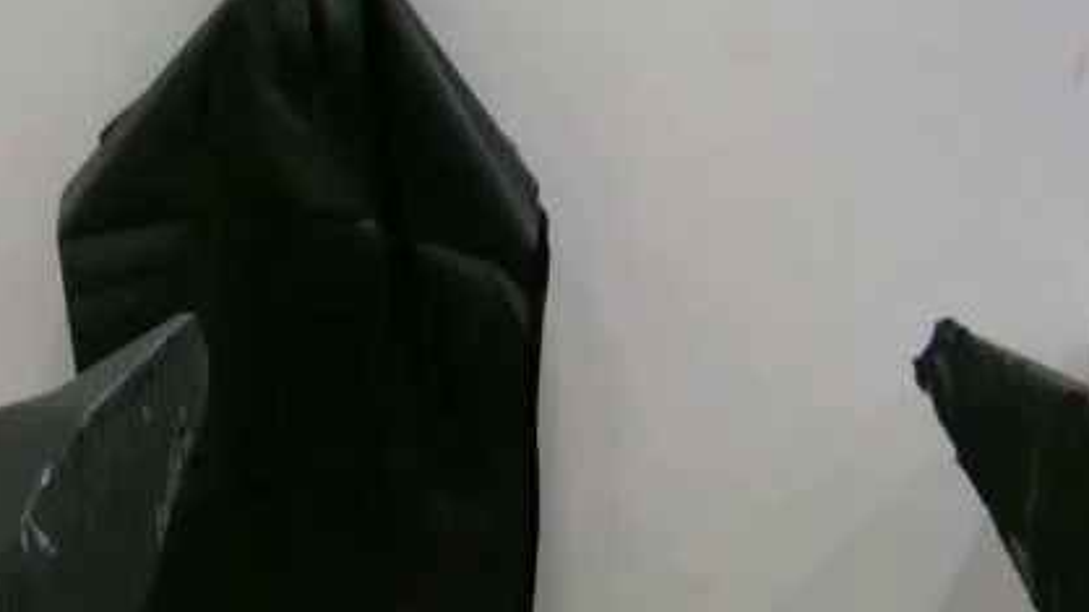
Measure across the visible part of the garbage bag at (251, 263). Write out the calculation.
True size ≈ 27.3 cm
Edge pixels: (59, 257), (546, 274)
Apparent size = √((546 − 59)² + (274 − 257)²) = 487 px
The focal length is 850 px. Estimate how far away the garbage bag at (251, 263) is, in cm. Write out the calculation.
Depth = focal length × true size ÷ apparent size = 850 × 27.3 ÷ 487 = 47.6 cm
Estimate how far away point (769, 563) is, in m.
0.576
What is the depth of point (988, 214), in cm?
52.2
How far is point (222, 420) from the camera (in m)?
0.537
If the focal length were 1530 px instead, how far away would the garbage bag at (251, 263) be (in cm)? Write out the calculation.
Depth = focal length × true size ÷ apparent size = 1530 × 27.3 ÷ 487 = 85.8 cm
